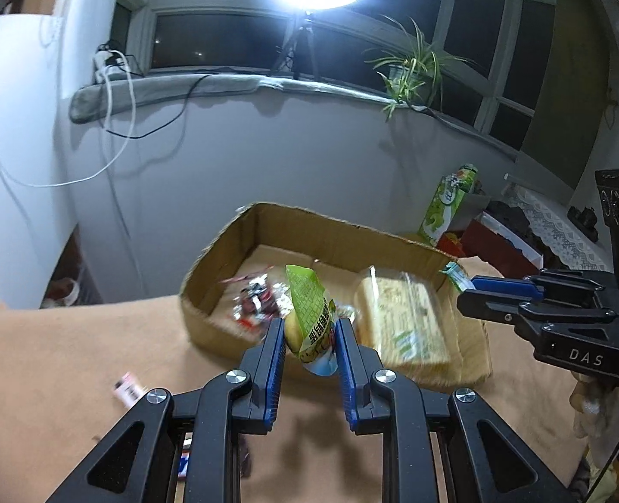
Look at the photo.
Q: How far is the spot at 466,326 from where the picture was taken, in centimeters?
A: 22.6 centimeters
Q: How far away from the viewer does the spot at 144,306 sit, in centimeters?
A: 22.6 centimeters
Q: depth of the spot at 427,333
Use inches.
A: 8.5 inches
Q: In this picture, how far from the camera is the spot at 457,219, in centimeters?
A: 81.1 centimeters
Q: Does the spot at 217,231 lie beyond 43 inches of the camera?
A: No
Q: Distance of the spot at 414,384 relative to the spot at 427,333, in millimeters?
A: 167 millimeters
